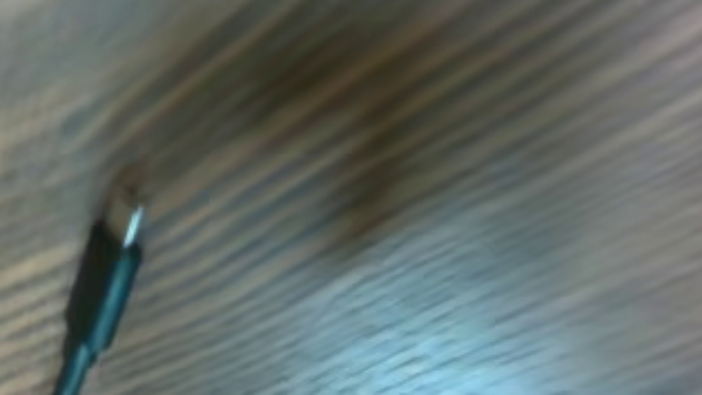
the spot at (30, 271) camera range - 5 in
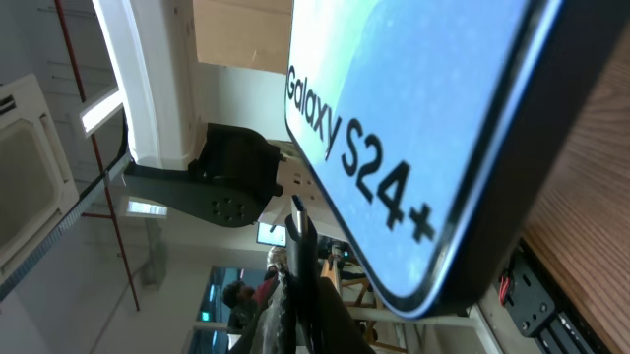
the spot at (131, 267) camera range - 128 in
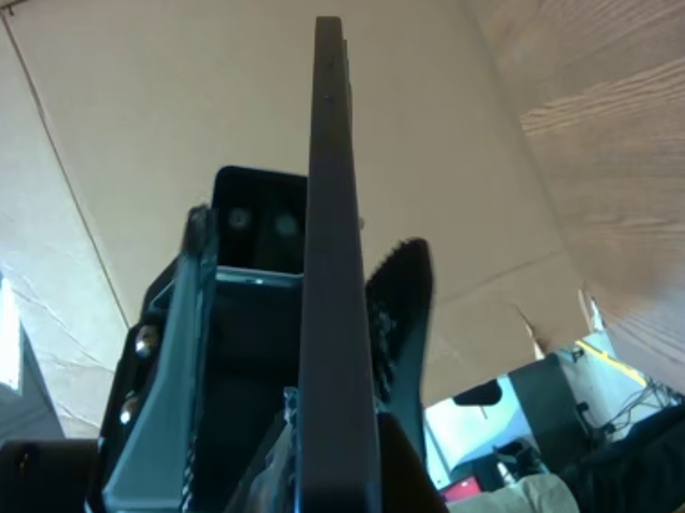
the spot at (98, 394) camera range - 37 in
